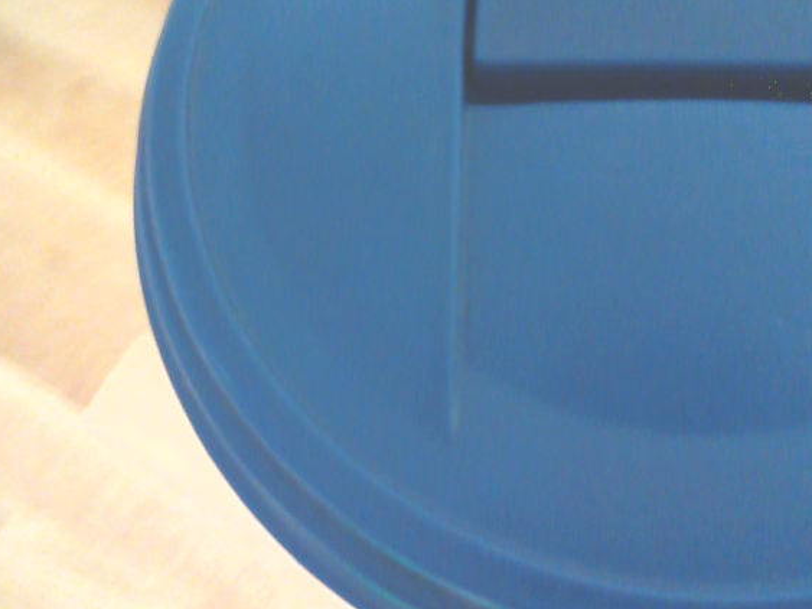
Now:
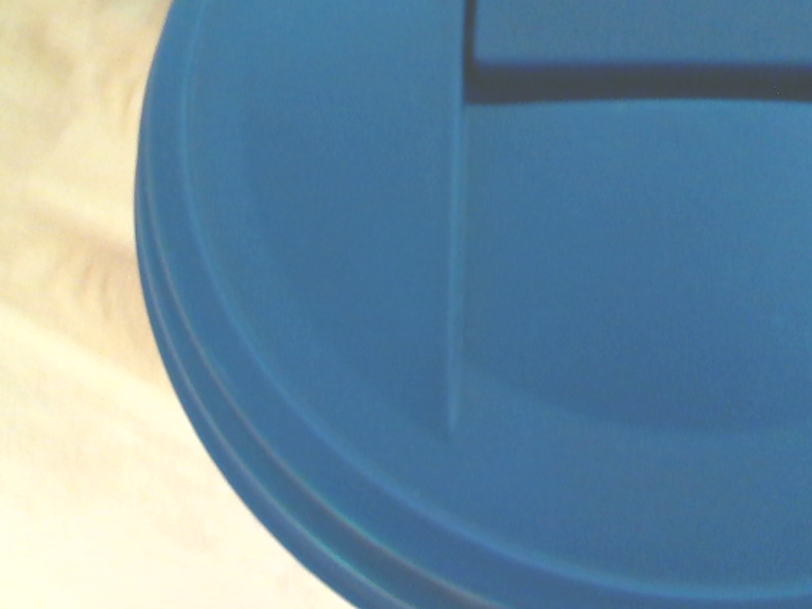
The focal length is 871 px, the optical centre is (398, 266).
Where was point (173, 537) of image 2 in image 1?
out of view
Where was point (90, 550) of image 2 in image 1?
out of view
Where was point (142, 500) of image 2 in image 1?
out of view
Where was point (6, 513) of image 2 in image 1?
out of view
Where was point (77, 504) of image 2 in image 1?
out of view
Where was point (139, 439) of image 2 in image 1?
out of view
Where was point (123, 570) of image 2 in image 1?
out of view
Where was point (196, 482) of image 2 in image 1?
out of view
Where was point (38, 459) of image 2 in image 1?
out of view
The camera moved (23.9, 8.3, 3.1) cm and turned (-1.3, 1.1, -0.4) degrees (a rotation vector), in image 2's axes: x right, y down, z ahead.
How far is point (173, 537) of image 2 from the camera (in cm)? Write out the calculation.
Same point in image 1: out of view, so can't triangulate
Depth ≈ 36.4 cm
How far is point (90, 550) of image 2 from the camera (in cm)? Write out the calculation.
Same point in image 1: out of view, so can't triangulate
Depth ≈ 36.3 cm
